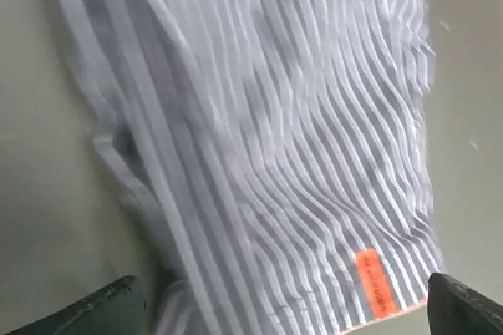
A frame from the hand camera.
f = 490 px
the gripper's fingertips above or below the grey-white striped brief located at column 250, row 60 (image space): below
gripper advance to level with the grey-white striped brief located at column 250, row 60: 9.8 cm
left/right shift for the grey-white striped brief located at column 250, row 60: left 1.4 cm
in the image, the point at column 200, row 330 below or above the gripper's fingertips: below
